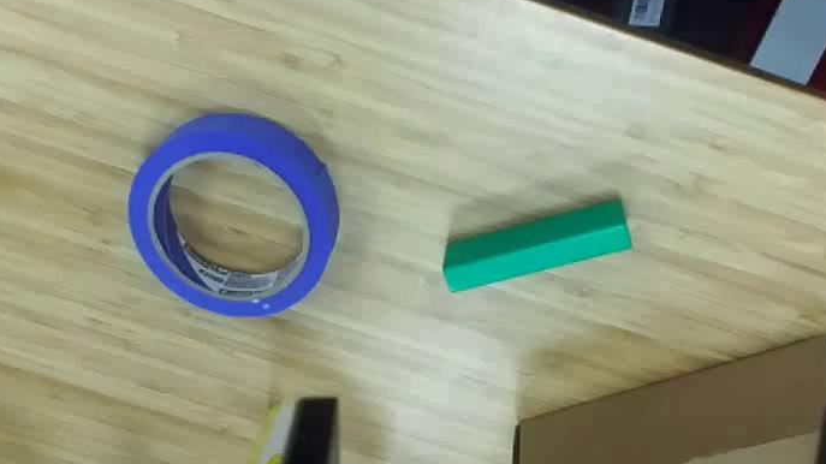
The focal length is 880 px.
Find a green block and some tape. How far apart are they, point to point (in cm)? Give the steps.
Green block: at (582, 233), depth ≈ 41.4 cm
Tape: at (224, 135), depth ≈ 41.0 cm
Difference in the image plane ≈ 17.3 cm
Depth difference = 41.4 − 41.0 = 0.4 cm
Distance = √(difference in the image plane² + depth difference²) = √(17.3² + 0.4²) = 17.3 cm
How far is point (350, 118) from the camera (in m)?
0.426
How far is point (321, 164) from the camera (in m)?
0.438
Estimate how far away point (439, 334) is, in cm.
48.9
